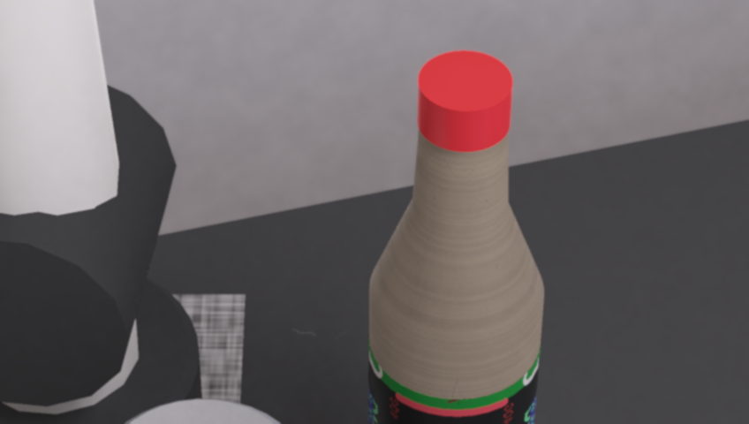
Between the spot at (154, 19) and the spot at (135, 202), the object deeper in the scene is the spot at (154, 19).
The estimated depth of the bottle @ (457, 266) from the camera is 77 cm.
The spot at (412, 149) lies at roughly 147 cm from the camera.
Of the spot at (42, 179) and the spot at (404, 76), the more distant from the viewpoint is the spot at (404, 76).
